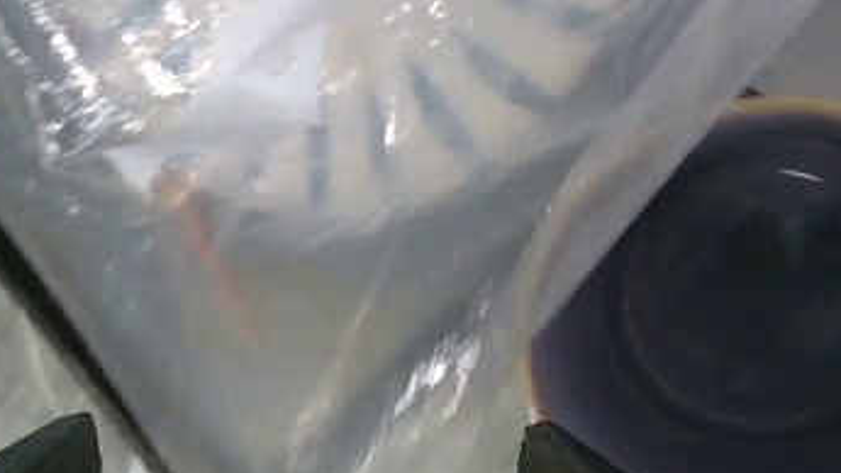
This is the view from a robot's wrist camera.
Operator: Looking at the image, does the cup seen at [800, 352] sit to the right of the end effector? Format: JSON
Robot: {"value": true}
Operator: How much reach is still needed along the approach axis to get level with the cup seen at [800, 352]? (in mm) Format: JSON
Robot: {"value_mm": 83}
